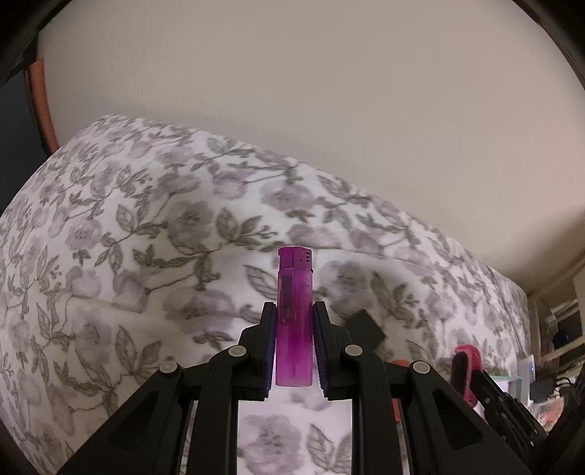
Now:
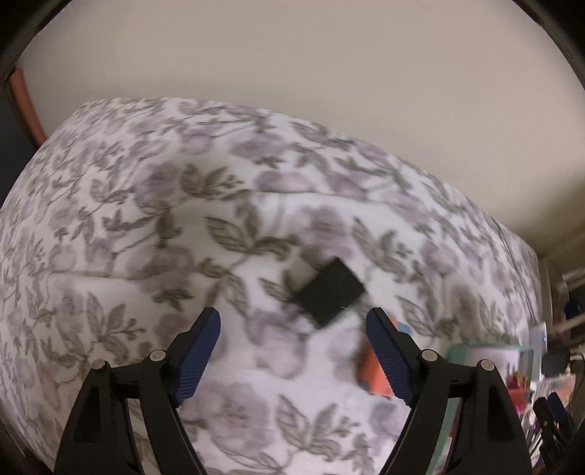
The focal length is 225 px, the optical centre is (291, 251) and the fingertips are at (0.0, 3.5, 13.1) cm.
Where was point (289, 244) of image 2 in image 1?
[320, 296]
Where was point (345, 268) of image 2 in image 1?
[370, 318]
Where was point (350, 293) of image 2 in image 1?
[374, 340]
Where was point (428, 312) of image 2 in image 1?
[430, 352]
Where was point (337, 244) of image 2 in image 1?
[359, 296]
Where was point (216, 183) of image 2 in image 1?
[252, 232]
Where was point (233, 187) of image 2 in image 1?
[268, 238]
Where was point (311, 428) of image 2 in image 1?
[336, 451]
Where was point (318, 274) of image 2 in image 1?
[346, 323]
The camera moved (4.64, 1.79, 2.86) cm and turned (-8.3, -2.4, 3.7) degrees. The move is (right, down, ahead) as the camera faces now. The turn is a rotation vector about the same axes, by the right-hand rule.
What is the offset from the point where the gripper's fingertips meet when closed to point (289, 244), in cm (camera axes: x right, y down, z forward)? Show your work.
Match in image 1: (320, 296)
Lens distortion: small
Corrected for the turn = (320, 296) rotated by (8.3, 2.4, -3.7) degrees = (331, 261)
Disparity in x = 331 - 289 = 42 px
Pixels from centre = 331 - 291 = 40 px
Depth = (focal length * move right - pixels from centre * move ahead) / disparity = (225 * 4.64 - 40 * 2.86) / 42 = (1044 - 114.4) / 42 = 929.6 / 42 = 22.1 cm
Right of the camera = (x - centre x) * depth / focal length = (289 - 291) * 22.1 / 225 = -0.2 cm
Down from the camera = (y - centre y) * depth / focal length = (244 - 251) * 22.1 / 225 = -0.7 cm
From the fingertips = (right, down, depth) - fingertips = (-0.2, -0.7, 22.1) - (0.0, 3.5, 13.1) = (-0.2, -4.2, 9.0) cm
Between the fingers? no
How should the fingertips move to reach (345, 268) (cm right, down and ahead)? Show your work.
Match in image 1: (370, 318)
Lens distortion: too large to triangulate
Estimated depth ~ 18.6 cm
Right of the camera = (x - centre x) * depth / focal length = (345 - 291) * 18.6 / 225 = 4.5 cm
Down from the camera = (y - centre y) * depth / focal length = (268 - 251) * 18.6 / 225 = 1.4 cm
From the fingertips = (right, down, depth) - fingertips = (4.5, 1.4, 18.6) - (0.0, 3.5, 13.1) = (4.5, -2.1, 5.5) cm
Between the fingers? no
